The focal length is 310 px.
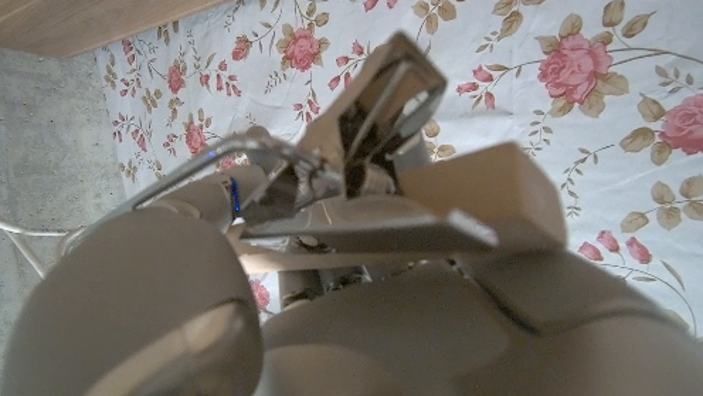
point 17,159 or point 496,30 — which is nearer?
point 496,30

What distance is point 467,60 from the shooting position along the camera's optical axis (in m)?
0.398

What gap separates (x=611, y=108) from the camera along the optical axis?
355 millimetres

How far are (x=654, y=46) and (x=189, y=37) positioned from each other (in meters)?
0.647

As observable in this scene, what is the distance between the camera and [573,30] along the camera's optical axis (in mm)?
359

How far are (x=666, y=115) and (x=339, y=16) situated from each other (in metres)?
0.367

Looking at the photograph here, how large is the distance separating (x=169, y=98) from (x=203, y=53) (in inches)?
5.22

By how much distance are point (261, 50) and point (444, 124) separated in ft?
1.028

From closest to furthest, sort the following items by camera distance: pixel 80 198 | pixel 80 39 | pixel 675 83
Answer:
pixel 675 83 → pixel 80 39 → pixel 80 198

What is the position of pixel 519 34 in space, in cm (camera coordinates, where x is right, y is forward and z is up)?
(17.9, 37.6, 16.3)

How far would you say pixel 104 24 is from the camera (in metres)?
0.521

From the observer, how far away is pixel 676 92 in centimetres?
33.7

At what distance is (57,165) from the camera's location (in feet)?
2.165

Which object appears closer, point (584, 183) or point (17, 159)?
point (584, 183)

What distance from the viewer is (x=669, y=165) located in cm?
34.5

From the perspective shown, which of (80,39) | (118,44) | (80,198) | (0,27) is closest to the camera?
(0,27)

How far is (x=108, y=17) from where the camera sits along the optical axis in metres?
0.496

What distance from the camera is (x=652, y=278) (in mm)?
359

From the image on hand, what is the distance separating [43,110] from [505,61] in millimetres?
910

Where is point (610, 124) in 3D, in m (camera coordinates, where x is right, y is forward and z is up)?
(0.254, 0.357, 0.067)

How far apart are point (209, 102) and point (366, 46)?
32.0 centimetres

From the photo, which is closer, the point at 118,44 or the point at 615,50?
the point at 615,50

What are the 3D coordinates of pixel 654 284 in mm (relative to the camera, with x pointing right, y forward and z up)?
(297, 360, -80)
